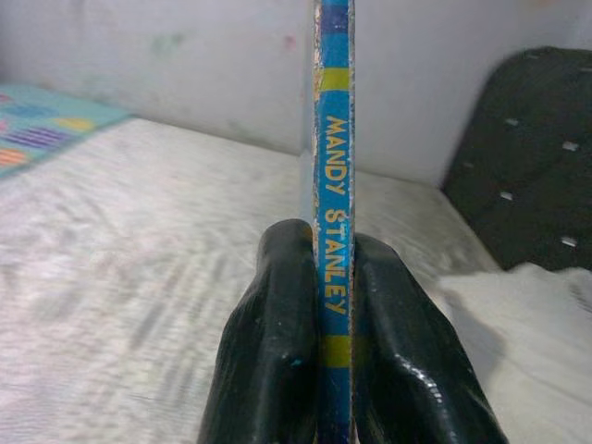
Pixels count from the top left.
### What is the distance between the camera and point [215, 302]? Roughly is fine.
Roughly 26 in.

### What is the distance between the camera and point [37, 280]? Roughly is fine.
Roughly 24 in.

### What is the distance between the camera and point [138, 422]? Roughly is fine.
Roughly 18 in.

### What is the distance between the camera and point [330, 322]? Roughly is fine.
Roughly 3 in.

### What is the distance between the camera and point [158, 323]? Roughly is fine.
Roughly 23 in.

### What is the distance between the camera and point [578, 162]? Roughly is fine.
Roughly 33 in.

